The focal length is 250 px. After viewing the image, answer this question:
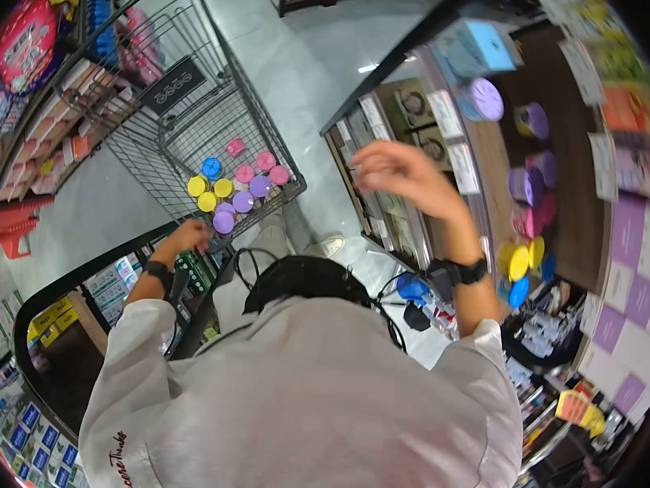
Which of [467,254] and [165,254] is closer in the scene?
[467,254]

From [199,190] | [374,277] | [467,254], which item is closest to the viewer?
[467,254]

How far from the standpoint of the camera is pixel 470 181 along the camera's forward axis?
0.386 m

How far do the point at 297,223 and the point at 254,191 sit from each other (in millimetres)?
580

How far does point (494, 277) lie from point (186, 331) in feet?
2.707

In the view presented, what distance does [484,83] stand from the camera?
11.01 inches

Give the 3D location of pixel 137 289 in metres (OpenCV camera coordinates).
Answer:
(-0.340, 0.083, 0.355)

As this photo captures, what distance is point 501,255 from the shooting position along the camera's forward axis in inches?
16.65

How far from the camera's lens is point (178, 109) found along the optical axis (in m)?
0.728

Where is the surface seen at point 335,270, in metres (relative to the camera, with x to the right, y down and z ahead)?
(0.021, 0.052, 0.480)

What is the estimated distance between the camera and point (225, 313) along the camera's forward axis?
45.2cm

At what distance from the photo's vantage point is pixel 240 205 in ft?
2.786

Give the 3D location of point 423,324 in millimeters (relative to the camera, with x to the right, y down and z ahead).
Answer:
(475, 382, 1084)

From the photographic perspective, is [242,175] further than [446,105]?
Yes

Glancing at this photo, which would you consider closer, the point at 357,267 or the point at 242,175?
the point at 242,175

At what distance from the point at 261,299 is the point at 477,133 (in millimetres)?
479

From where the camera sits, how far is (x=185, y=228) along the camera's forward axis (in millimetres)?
514

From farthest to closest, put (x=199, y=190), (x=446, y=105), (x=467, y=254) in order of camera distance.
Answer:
(x=199, y=190) > (x=446, y=105) > (x=467, y=254)

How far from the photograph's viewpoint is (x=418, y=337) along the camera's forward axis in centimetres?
180.1

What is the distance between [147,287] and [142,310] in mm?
100

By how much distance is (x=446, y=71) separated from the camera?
1.025 feet

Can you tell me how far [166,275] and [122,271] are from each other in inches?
9.38

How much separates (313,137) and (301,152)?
0.109 meters
